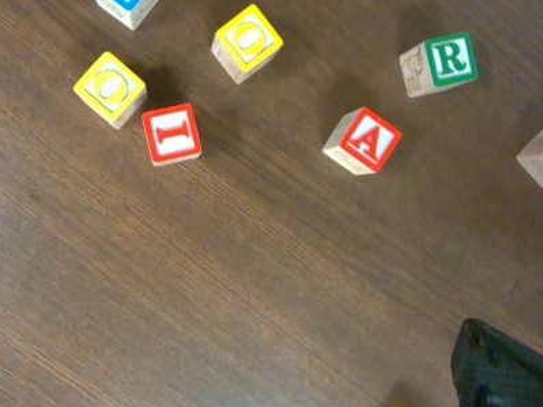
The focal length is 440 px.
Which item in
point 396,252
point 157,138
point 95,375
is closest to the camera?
point 157,138

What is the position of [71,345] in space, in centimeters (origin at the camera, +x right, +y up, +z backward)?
(-12.8, -9.1, -26.8)

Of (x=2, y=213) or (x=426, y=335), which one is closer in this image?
(x=2, y=213)

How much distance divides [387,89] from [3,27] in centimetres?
25.5

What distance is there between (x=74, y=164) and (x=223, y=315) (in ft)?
0.452

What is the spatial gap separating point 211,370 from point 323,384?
76 millimetres

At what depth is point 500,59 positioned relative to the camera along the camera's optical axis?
1.087 feet

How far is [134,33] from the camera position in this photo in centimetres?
27.5

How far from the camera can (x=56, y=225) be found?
265 mm

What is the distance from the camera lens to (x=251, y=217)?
0.293 metres

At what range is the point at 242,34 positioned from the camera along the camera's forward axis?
26.0cm

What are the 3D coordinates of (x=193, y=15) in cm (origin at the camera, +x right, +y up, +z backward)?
(-5.1, 12.3, -28.3)

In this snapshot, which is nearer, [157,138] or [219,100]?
[157,138]

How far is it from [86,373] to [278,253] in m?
0.147

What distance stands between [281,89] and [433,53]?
95 millimetres

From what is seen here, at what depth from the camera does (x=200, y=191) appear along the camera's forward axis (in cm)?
28.6

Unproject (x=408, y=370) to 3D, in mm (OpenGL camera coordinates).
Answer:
(93, -115, -319)

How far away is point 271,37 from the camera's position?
0.264m

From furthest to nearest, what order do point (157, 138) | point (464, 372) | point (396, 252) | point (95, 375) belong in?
point (396, 252)
point (95, 375)
point (157, 138)
point (464, 372)

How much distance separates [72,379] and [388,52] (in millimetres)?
302

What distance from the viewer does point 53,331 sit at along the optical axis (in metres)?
0.266

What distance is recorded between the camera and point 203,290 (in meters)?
0.287

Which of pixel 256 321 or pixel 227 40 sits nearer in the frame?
pixel 227 40
